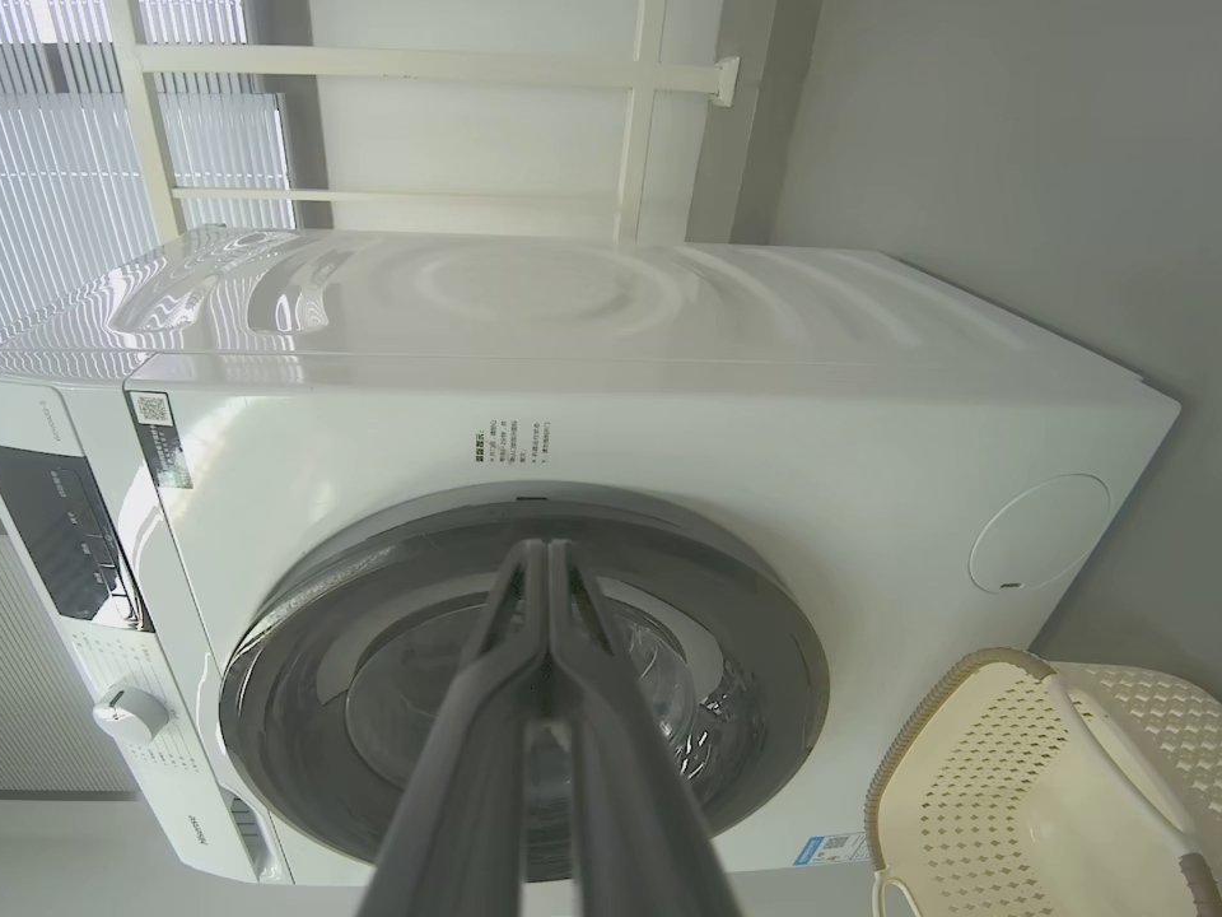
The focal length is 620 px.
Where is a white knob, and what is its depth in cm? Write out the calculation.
Pixel: (131, 715)
Edge pixels: (107, 693), (153, 735)
Size in the image = √((153 - 107)² + (735 - 693)²) = 62 px
Physical size ≈ 5.1 cm
Distance from the camera = focal length · physical size / size in the image = 620 · 5.1 / 62 = 51.0 cm
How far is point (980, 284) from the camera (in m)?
0.59
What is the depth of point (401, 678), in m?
0.50
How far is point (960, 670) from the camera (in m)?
0.43
